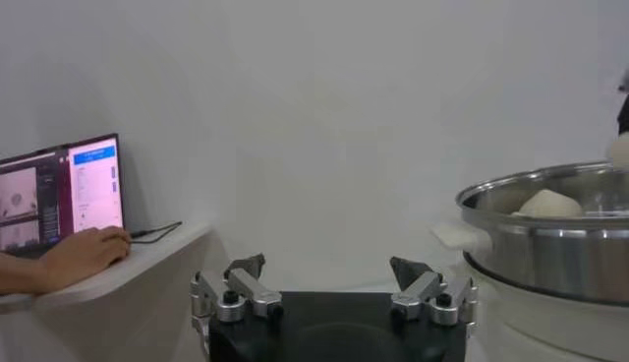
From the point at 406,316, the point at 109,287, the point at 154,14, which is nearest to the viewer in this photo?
the point at 406,316

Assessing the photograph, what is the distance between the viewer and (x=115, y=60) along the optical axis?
0.74 metres

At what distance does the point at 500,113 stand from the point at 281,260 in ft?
1.85

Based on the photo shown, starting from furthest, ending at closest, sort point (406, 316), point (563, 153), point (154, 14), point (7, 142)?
point (7, 142)
point (154, 14)
point (563, 153)
point (406, 316)

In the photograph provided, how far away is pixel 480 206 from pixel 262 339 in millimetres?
405

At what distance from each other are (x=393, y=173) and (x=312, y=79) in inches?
10.46

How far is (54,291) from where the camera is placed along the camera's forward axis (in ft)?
1.50

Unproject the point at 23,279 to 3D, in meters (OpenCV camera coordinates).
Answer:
(-0.411, 0.137, 0.450)

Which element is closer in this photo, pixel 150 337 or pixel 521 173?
pixel 521 173

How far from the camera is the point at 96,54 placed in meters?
0.75

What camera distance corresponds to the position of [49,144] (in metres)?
0.80

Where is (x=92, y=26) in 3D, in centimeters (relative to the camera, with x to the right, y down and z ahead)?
(-51.6, -36.0, 74.0)

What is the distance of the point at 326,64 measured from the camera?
68.0 centimetres

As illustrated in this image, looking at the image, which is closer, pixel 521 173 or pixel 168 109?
pixel 521 173

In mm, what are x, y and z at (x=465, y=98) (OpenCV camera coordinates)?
(303, -169, 653)

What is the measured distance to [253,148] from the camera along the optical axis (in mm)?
726

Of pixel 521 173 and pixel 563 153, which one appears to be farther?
pixel 563 153

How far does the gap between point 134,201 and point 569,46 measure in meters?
0.99

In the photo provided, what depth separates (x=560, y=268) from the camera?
0.913 ft

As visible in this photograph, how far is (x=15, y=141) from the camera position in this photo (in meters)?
0.81

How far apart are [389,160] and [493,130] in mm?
216

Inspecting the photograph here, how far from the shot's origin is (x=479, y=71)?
642 mm

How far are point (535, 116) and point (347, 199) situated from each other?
16.18 inches
